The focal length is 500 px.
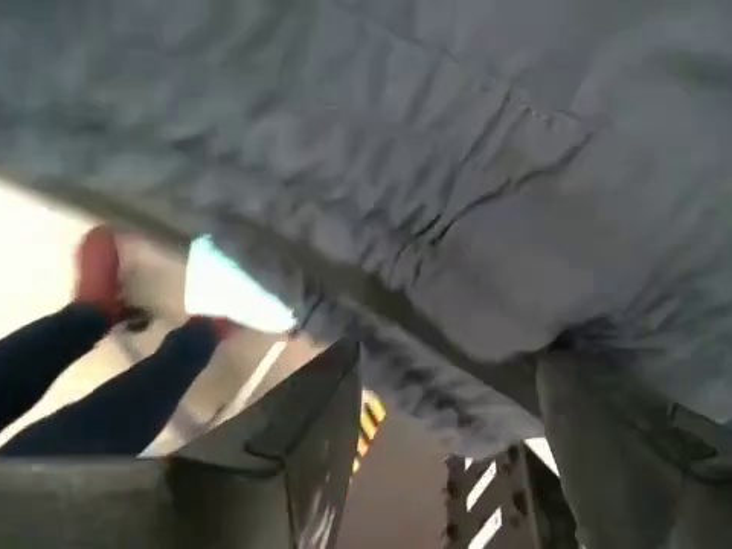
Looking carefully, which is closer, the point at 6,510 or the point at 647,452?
the point at 6,510

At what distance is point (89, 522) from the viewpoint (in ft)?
0.12

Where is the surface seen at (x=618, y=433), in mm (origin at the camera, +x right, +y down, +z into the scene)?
(38, 24, 71)

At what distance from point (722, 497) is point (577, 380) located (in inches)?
1.32

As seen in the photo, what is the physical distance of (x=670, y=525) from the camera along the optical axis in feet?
0.20

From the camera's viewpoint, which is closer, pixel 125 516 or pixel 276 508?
pixel 125 516

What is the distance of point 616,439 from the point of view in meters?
0.07

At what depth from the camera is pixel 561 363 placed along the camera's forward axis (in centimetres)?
9.1

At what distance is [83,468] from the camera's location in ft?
0.12

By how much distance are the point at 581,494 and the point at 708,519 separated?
0.03m

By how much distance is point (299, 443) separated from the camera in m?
0.07

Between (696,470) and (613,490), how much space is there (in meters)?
0.02

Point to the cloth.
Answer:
(522, 153)

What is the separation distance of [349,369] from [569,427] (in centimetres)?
4.1

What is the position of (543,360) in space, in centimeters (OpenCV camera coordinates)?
(3.7, 1.8, 10.1)

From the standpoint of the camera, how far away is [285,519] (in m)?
0.06

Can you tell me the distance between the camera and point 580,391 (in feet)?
0.27
